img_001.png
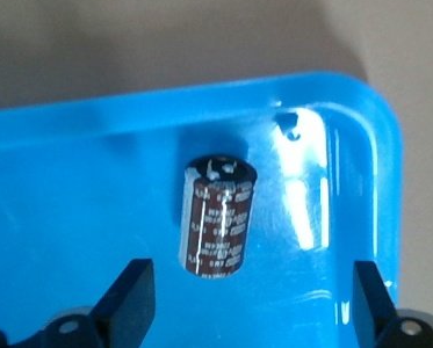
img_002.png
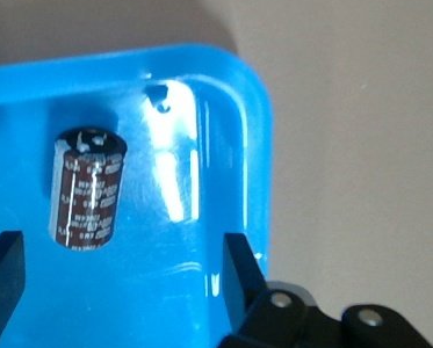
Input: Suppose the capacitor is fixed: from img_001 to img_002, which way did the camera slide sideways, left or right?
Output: Right
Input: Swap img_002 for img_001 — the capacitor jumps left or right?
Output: Right
